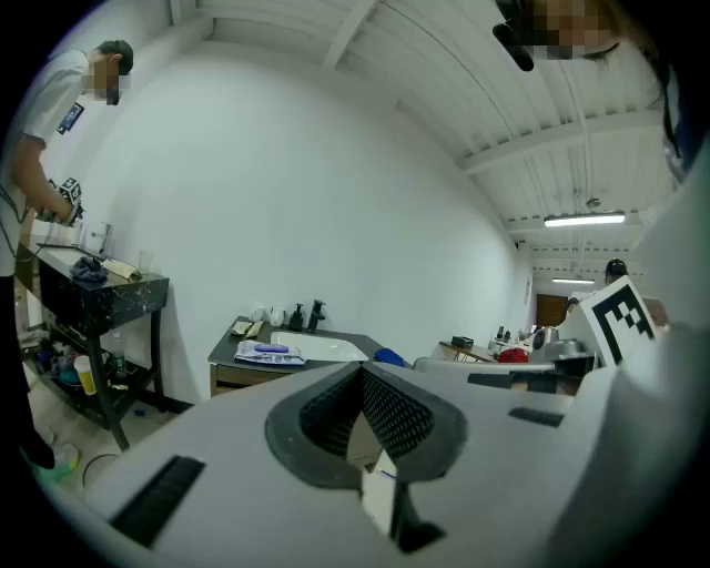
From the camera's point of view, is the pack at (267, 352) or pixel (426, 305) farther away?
Pixel (426, 305) is the more distant one.

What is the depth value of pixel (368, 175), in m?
Somewhere near 0.981 m.

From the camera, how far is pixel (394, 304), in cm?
The camera is 117.6 cm from pixel (394, 304).

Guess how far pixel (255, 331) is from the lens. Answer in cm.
About 59.1 cm.

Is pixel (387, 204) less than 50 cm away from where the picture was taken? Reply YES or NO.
NO

